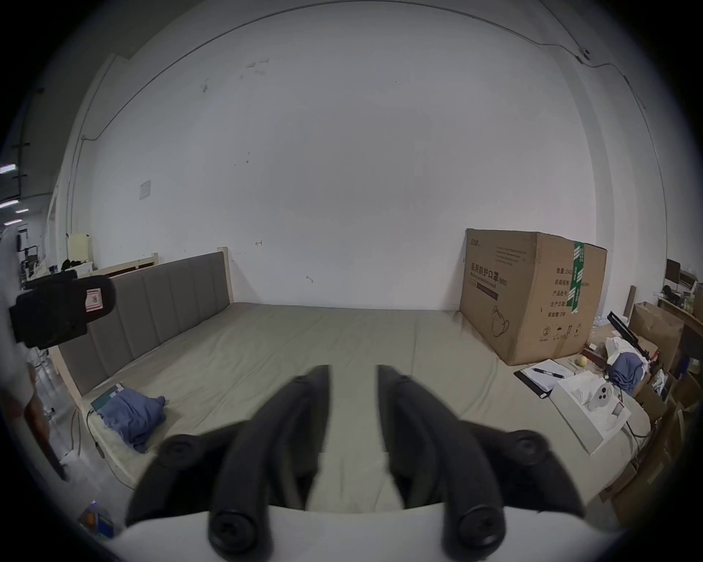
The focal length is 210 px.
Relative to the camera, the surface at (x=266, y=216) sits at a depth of 45.9 inches.
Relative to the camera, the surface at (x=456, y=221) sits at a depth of 41.6 inches.
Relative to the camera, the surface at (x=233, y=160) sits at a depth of 43.1 inches.
